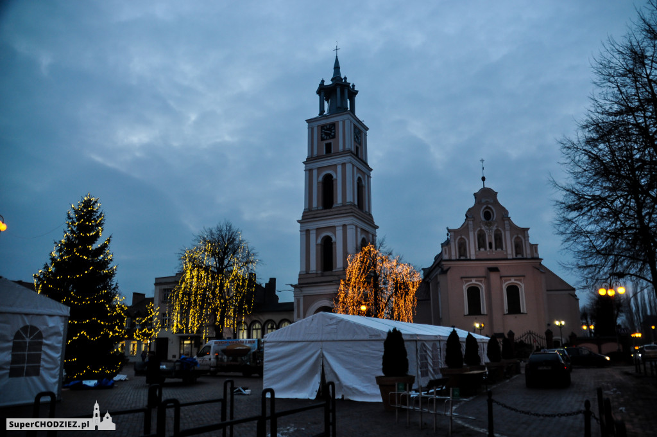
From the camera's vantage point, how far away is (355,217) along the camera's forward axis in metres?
48.9

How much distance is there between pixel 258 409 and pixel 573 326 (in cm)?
4554

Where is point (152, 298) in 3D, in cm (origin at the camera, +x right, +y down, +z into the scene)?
(-2335, 1059, 6731)

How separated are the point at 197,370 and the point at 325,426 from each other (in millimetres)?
18039

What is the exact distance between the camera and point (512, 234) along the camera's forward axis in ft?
160

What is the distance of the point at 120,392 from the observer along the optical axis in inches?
809

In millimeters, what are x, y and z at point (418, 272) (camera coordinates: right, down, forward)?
(7684, 4655, 43594)

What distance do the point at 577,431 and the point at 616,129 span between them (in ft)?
32.2

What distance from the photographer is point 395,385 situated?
14.1m

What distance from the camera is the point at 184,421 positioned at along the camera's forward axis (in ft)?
41.7

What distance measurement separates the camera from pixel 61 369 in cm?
1708

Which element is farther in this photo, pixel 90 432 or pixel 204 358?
pixel 204 358

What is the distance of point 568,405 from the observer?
1462 centimetres

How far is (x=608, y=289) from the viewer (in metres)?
21.6

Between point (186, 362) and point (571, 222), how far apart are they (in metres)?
18.4

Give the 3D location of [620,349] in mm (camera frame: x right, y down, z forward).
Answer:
(22632, 10133, 39406)

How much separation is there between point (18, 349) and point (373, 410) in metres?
11.1

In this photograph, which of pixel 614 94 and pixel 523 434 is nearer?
pixel 523 434

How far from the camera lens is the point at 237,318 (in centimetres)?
4928

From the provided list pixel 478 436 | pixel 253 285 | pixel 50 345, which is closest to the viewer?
pixel 478 436

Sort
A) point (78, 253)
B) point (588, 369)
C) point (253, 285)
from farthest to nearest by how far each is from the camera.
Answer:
point (253, 285)
point (588, 369)
point (78, 253)

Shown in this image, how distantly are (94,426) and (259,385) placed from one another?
17824mm

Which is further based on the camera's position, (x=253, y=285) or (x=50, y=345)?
(x=253, y=285)
